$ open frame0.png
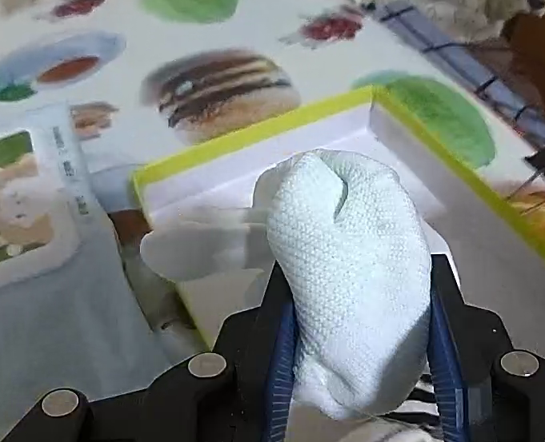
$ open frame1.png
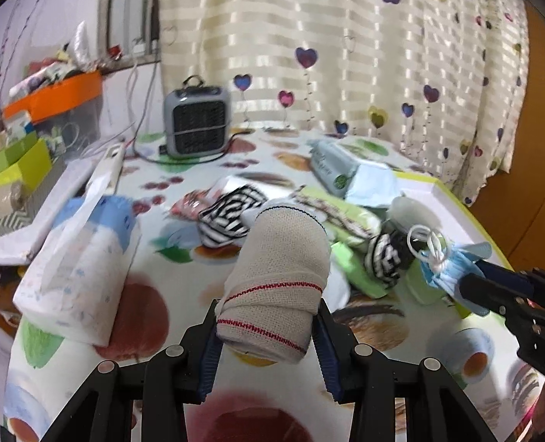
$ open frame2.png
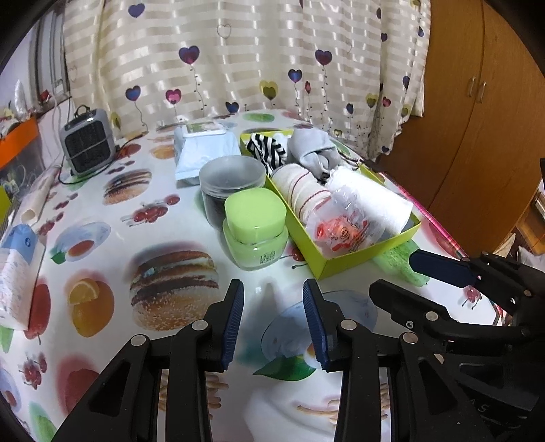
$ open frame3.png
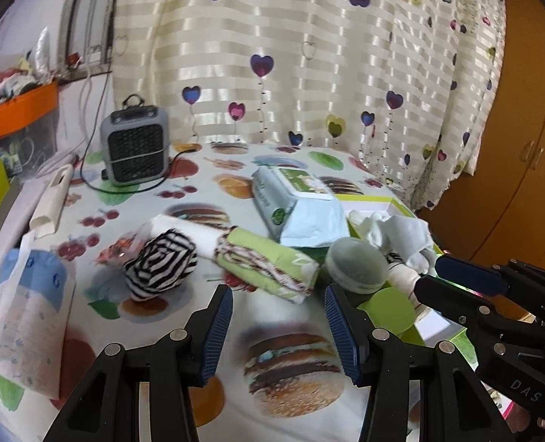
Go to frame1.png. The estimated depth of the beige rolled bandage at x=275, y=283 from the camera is 94 mm.
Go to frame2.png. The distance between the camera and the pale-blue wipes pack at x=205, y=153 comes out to 258 mm.
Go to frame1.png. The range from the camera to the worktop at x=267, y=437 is 114 mm.
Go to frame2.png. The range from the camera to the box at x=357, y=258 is 193 mm.
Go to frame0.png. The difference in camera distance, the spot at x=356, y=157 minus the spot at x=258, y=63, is -236 mm.
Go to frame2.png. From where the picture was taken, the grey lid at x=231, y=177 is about 203 mm away.
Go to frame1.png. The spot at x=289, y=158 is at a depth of 452 mm.
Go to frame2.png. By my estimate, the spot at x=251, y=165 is 219 mm from the camera.
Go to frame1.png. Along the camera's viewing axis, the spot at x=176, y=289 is 205 mm out.
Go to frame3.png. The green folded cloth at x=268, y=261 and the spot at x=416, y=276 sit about 180 mm from each other.
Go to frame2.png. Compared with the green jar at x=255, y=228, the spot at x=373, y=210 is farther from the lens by 48 mm.
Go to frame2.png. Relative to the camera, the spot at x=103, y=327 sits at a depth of 136 mm.
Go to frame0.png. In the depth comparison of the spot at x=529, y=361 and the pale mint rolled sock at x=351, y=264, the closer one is the spot at x=529, y=361.
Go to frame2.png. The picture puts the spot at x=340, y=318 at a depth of 82 mm.
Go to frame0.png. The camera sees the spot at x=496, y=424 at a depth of 69 mm.
